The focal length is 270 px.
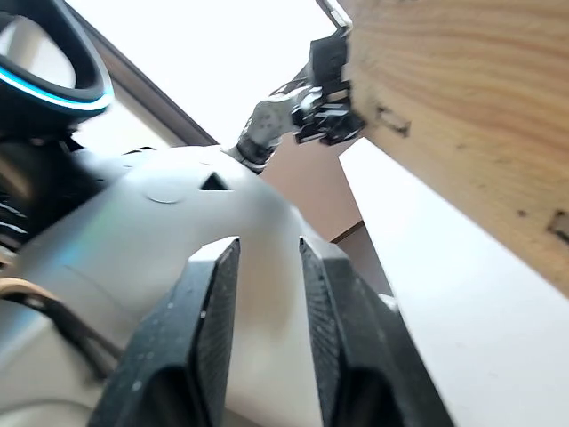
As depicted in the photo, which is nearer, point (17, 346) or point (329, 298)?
point (329, 298)

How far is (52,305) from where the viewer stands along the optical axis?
122mm

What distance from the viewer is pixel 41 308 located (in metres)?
0.120

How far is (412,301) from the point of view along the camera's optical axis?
33.1 cm

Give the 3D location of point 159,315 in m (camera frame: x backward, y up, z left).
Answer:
(-0.063, -0.020, 0.027)

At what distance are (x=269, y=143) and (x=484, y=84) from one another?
0.380m

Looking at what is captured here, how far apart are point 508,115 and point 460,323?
234 mm

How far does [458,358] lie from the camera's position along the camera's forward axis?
253mm

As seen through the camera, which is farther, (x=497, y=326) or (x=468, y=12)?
(x=497, y=326)

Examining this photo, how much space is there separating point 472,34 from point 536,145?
2.11 inches

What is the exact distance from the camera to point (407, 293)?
1.128ft

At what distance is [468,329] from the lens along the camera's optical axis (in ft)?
0.861

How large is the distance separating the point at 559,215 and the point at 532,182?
0.052ft

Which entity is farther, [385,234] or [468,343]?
[385,234]

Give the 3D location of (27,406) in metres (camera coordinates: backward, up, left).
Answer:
(-0.109, -0.074, 0.105)

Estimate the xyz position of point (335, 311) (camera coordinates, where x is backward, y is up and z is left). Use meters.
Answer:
(-0.062, -0.019, -0.013)

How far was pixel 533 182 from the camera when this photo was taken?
0.107 m

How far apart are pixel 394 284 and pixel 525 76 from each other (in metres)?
0.313

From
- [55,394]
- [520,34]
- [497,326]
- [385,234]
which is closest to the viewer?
[520,34]

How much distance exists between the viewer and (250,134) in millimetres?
471

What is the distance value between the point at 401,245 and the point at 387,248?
0.079ft

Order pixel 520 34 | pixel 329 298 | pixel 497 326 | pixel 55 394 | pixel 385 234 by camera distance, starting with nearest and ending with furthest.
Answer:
pixel 329 298, pixel 520 34, pixel 55 394, pixel 497 326, pixel 385 234

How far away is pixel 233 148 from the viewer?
49.7 centimetres
